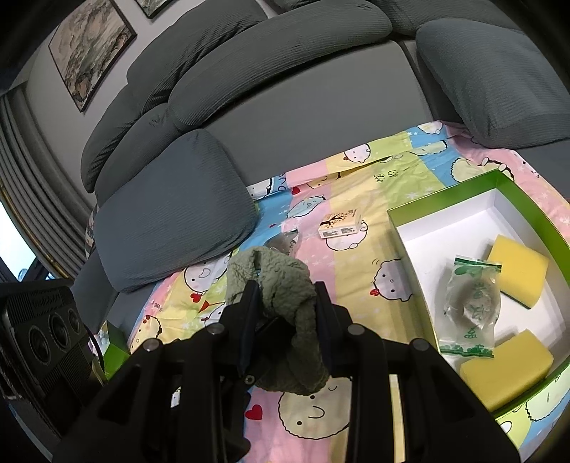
<question>camera to point (137,343) distance pls</question>
<answer>16.6 inches</answer>
<question>So how far away from us is point (105,280) in this picture?</question>
<answer>31.6 inches</answer>
<question>I'm wondering how far point (105,280) is from point (362,167).</question>
<answer>48.2 inches</answer>
<question>Work out which of point (114,282) and point (437,218) is closer to the camera.</question>
<answer>point (437,218)</answer>
